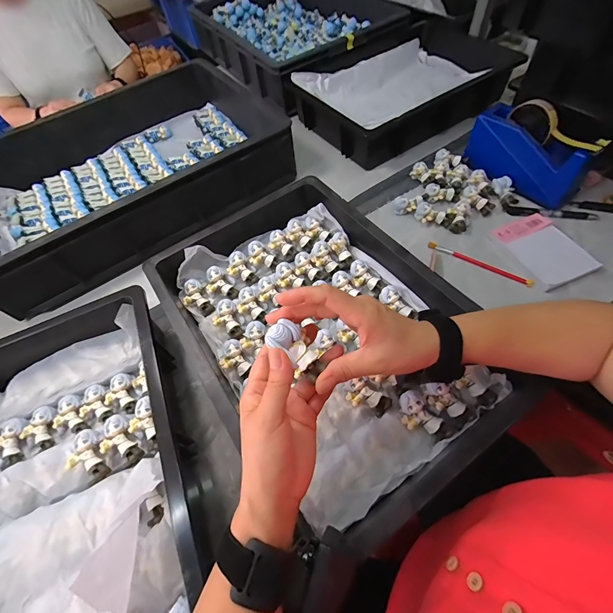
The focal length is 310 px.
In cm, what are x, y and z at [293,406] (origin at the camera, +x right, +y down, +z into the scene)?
(-1.1, 8.8, 27.7)

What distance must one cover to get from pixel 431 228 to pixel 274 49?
0.681 meters

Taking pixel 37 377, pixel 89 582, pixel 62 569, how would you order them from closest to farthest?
pixel 89 582, pixel 62 569, pixel 37 377

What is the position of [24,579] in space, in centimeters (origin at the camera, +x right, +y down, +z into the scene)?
(-26.8, 26.0, 29.9)

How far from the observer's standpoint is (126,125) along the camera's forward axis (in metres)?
0.769

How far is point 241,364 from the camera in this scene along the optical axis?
1.337ft

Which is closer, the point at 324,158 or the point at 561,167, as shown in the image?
the point at 561,167

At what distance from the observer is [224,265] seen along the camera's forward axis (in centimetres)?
51.5

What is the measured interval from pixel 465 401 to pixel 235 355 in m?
0.287

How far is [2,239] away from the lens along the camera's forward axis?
60.2 centimetres

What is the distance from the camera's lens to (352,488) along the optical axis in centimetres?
33.8

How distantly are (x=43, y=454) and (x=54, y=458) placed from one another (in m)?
0.016

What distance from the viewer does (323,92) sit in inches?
28.59

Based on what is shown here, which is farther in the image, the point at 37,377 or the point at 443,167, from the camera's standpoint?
the point at 443,167

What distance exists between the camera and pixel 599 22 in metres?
0.392

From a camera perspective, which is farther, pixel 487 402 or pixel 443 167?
pixel 443 167

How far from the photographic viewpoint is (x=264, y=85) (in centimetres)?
79.9

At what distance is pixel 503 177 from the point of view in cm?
54.2

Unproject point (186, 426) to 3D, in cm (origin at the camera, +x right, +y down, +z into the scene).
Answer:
(-15.9, 15.9, 41.6)

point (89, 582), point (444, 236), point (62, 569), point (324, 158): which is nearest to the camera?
point (89, 582)

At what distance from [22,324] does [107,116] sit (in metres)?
0.524

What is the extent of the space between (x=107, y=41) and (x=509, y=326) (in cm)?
126.5

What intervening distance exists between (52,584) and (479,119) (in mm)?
829
